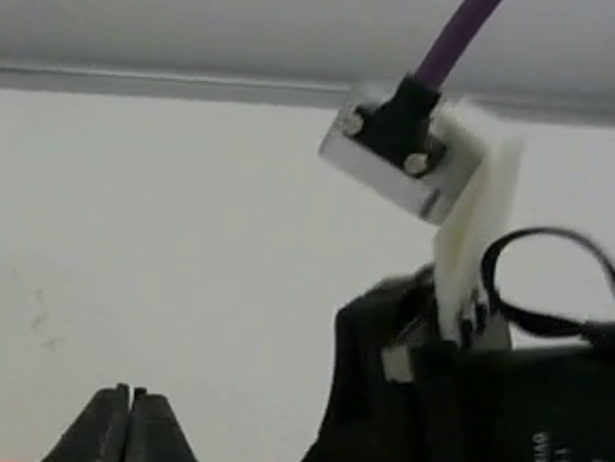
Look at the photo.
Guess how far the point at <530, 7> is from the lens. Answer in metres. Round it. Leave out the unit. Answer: 0.83
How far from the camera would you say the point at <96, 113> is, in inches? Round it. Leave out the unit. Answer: 24
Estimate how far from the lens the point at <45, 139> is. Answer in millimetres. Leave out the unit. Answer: 584
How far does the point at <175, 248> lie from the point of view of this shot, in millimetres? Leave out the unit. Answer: 555
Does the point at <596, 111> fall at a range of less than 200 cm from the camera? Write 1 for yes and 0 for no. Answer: 1
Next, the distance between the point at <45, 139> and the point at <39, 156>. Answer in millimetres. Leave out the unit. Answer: 19
